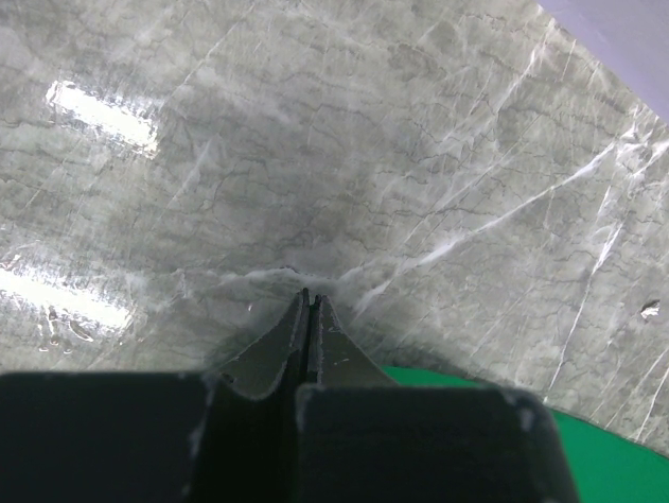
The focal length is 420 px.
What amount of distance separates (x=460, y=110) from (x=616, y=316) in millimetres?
165

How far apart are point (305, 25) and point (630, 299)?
0.785ft

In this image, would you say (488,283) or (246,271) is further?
(488,283)

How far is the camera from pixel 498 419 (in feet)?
0.10

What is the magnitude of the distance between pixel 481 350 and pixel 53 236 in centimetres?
20.5

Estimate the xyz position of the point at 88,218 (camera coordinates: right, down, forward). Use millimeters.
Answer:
(-91, -12, 152)

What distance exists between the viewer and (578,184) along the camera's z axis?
8.50 inches

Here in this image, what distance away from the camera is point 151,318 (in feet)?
0.55

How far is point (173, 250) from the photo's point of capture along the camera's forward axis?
0.16 m

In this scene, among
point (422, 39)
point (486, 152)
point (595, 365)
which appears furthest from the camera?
point (595, 365)

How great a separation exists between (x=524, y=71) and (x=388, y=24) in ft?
0.23

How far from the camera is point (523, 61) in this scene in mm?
190

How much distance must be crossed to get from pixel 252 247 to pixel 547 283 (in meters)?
0.16

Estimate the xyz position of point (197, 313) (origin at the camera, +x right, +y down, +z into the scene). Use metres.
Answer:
(-0.057, 0.026, 0.172)

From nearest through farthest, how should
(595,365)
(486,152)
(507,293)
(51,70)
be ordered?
(51,70) → (486,152) → (507,293) → (595,365)

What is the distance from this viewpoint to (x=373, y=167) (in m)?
0.18

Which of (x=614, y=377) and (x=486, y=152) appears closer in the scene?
(x=486, y=152)

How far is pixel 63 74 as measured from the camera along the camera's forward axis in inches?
5.49

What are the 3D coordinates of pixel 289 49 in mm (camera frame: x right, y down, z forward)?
(-17, -78, 159)

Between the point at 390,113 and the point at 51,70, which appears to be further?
the point at 390,113

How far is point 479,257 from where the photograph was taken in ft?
0.68

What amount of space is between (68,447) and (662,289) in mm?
316

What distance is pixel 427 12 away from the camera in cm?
17.1
